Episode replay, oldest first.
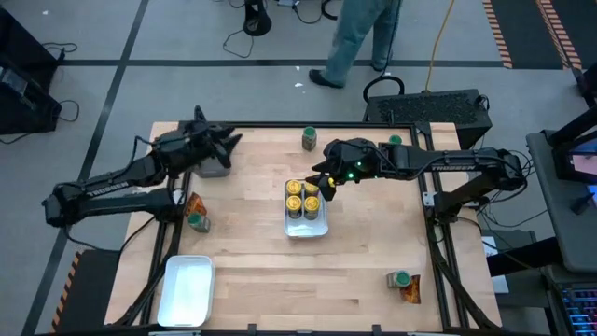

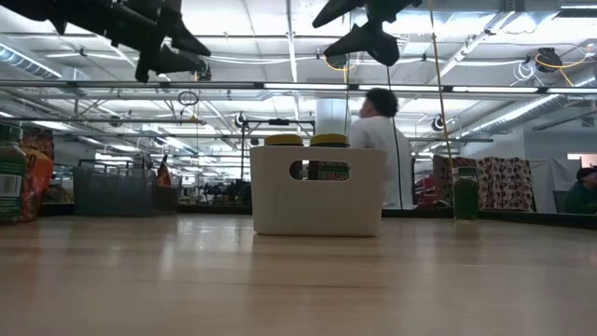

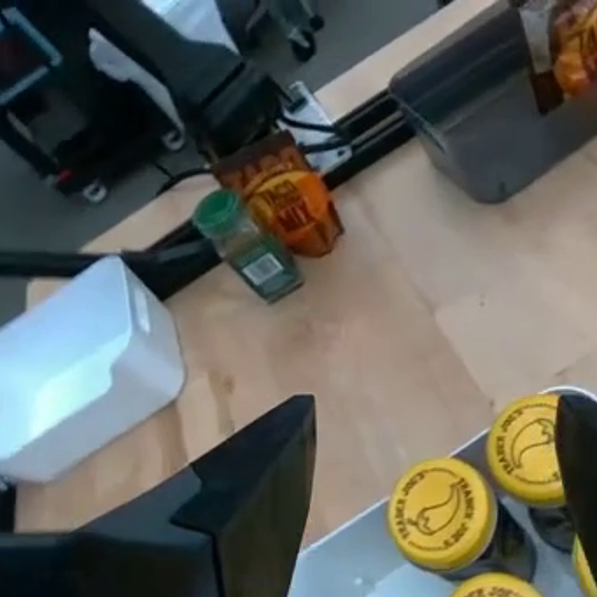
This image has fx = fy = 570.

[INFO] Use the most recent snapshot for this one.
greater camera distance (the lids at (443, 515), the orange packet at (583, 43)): the orange packet
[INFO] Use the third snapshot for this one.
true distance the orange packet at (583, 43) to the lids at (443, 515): 0.367 m
